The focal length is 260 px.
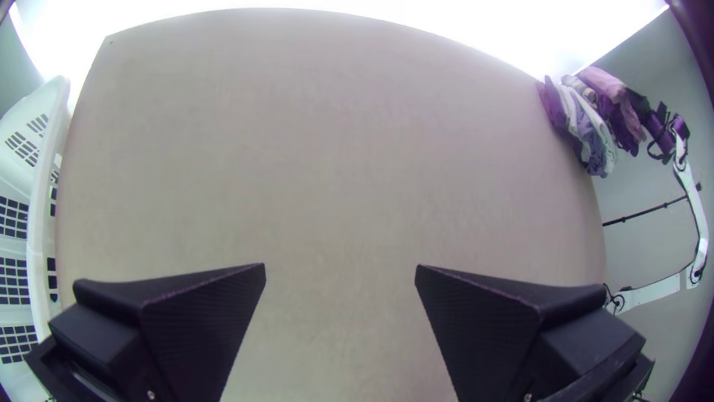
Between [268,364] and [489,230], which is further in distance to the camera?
[489,230]

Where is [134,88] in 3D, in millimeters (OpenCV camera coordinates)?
(-241, -139, 205)

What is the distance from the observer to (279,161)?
0.238 metres

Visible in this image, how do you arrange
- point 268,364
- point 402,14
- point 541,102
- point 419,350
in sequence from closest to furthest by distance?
point 268,364, point 419,350, point 402,14, point 541,102

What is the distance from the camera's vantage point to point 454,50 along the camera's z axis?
15.36 inches

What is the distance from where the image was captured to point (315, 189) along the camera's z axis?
0.793 feet

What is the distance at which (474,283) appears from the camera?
67 mm

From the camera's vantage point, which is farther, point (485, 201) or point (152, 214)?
point (485, 201)

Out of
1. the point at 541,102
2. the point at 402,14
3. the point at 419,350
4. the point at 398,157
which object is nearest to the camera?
the point at 419,350

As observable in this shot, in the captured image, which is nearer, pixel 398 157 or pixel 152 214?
pixel 152 214

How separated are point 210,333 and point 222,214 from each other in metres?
0.164

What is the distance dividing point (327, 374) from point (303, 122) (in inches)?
9.85

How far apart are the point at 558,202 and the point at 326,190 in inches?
19.22

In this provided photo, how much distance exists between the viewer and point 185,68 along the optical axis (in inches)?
9.05

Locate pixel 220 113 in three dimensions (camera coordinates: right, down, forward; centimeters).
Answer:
(-12.1, -9.5, 23.1)

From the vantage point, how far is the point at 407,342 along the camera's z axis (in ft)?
0.754

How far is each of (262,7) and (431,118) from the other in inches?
11.70

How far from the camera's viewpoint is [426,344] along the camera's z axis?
0.771 ft

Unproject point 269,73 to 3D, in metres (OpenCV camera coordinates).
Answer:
(-0.080, -0.152, 0.259)

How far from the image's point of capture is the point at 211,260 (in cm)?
19.8

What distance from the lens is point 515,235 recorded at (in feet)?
1.026

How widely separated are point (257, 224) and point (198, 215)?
5.6cm

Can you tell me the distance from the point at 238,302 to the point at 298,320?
14.2 cm
